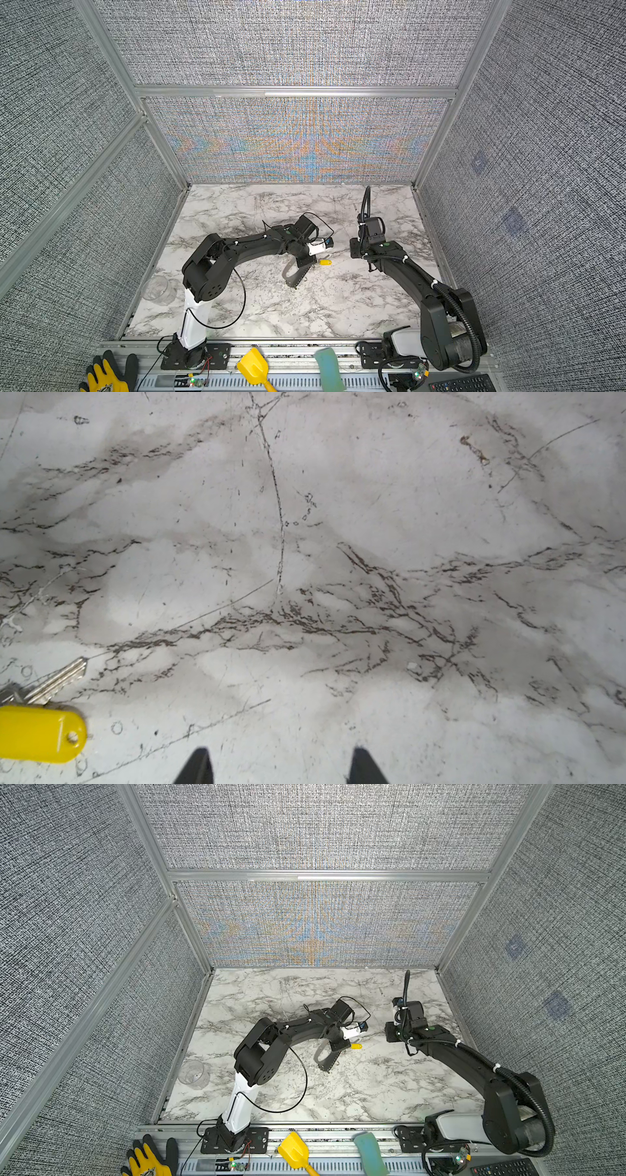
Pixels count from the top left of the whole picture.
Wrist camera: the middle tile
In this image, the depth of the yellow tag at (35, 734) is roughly 173 mm.
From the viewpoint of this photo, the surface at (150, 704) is 182 mm away.
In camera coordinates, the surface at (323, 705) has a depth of 186 mm.
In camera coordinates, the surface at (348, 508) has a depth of 196 mm.
